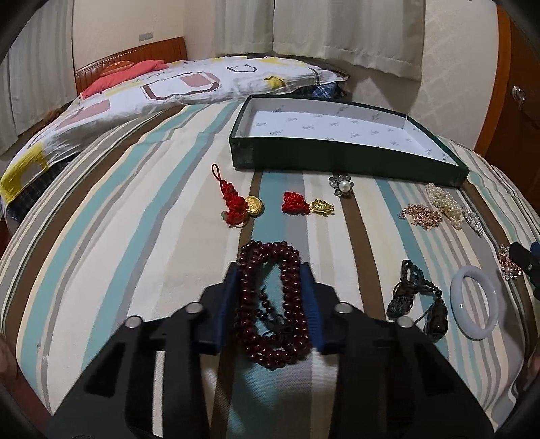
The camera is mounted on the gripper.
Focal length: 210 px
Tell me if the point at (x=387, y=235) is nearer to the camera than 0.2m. Yes
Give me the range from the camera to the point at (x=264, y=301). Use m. About 0.113m.
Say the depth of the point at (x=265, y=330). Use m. 0.103m, roughly.
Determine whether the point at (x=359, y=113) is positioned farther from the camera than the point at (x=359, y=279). Yes
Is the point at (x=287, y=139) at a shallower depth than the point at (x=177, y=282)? No
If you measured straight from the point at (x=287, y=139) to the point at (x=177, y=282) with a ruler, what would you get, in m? I get 0.154m.
